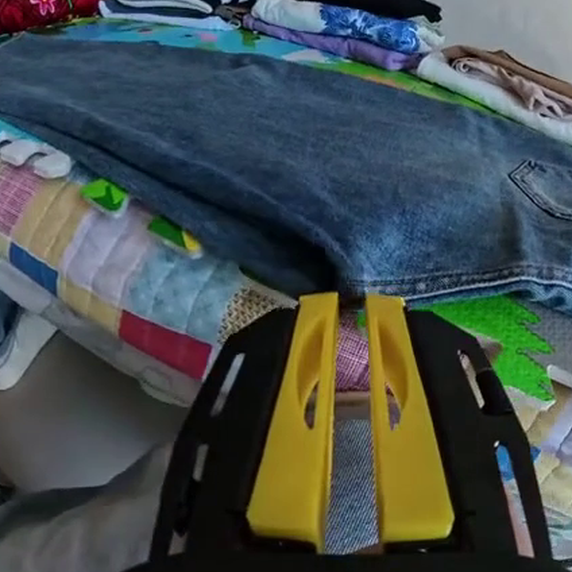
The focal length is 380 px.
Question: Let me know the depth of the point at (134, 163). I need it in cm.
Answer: Approximately 34.2 centimetres.

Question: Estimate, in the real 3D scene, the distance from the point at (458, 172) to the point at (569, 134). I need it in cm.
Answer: Straight line: 55.5 centimetres.

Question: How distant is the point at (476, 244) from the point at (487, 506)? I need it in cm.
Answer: Approximately 25.0 centimetres.

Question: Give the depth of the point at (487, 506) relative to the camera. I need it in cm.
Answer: The point at (487, 506) sits about 5.4 centimetres away.

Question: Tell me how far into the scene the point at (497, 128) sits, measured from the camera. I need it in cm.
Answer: Estimated at 46.2 centimetres.

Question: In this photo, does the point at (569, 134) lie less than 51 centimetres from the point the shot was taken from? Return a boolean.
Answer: False

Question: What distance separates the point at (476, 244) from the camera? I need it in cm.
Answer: 26.7 centimetres, roughly.

